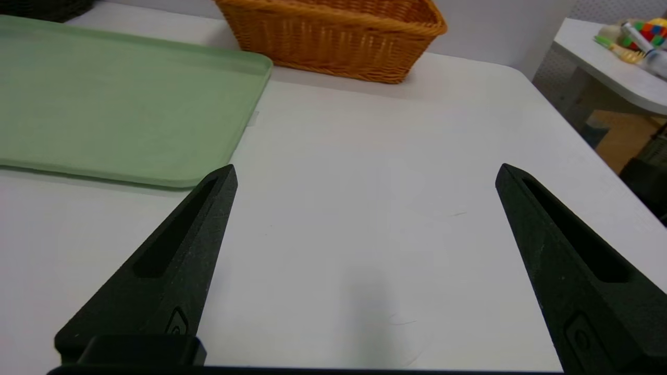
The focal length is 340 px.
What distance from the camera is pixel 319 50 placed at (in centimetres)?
42.5

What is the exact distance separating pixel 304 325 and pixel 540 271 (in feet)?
0.457

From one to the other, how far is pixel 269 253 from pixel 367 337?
83mm

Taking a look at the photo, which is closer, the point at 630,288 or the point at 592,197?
the point at 630,288

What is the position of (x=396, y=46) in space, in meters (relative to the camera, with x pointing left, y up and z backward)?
(-0.073, 0.173, -0.407)

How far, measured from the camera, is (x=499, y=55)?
0.580m

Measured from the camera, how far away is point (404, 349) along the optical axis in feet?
0.628

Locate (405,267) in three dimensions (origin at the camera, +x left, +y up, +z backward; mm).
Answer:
(-48, -54, -234)

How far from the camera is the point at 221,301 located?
198mm

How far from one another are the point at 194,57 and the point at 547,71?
1.270 m

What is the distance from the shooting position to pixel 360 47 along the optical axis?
412 millimetres

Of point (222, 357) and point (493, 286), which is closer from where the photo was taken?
point (222, 357)

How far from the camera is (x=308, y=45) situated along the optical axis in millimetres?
421

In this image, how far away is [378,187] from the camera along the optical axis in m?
0.293

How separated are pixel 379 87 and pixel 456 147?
141 mm

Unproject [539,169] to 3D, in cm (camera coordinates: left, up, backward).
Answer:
(-21.3, 2.2, -35.3)

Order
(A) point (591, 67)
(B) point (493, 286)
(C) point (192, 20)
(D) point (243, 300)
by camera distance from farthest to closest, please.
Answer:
(A) point (591, 67) > (C) point (192, 20) > (B) point (493, 286) > (D) point (243, 300)

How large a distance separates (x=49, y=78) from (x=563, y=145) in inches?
22.39

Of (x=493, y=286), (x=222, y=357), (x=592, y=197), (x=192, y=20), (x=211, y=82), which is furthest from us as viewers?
(x=192, y=20)

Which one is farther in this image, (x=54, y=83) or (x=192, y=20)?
(x=192, y=20)

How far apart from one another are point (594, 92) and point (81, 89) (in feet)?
3.199

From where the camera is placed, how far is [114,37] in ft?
1.392

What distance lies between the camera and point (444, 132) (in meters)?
0.380
